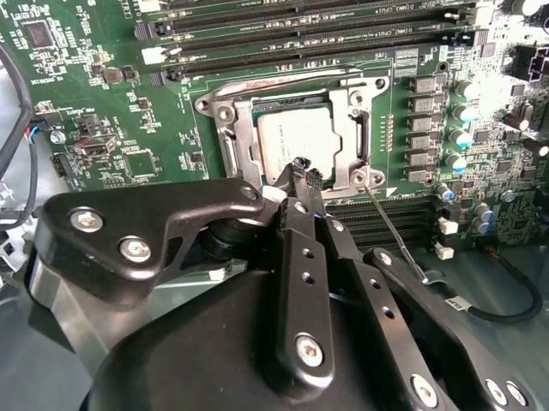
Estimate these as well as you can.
<question>the spot at pixel 483,272 vs the spot at pixel 93,261, which is further away</question>
<answer>the spot at pixel 483,272</answer>
<question>Say how far the spot at pixel 518,287 is from the spot at pixel 483,272.</question>
<answer>20 mm</answer>
<question>how far away is the lowered cpu cover seen at 232,145 from the camera in this shot</question>
<answer>189 mm</answer>
<question>What distance separates the spot at pixel 208,59 from the camera?</question>
<answer>168 mm</answer>
<question>how about the spot at pixel 518,287, is it farther than 100 mm from the camera
(yes/no)</question>
<answer>yes</answer>
<question>Looking at this photo, what's the depth of the spot at pixel 351,86?</question>
<answer>175 mm</answer>
<question>Tell me how far into the scene the spot at pixel 159,110 sits, measured from the camera.</question>
<answer>185 mm</answer>
